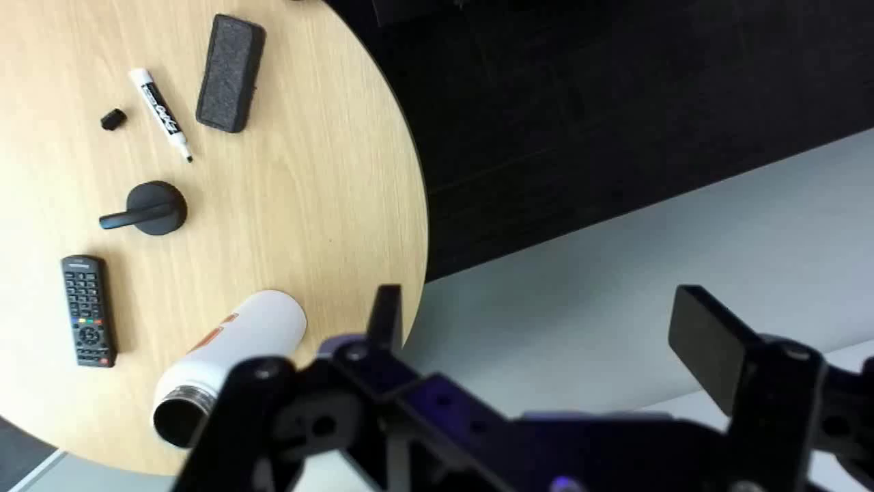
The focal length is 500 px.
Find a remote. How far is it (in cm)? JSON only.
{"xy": [89, 310], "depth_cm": 65.8}
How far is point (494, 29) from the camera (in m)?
1.263
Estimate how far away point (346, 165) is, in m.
0.620
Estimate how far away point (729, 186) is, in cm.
124.1
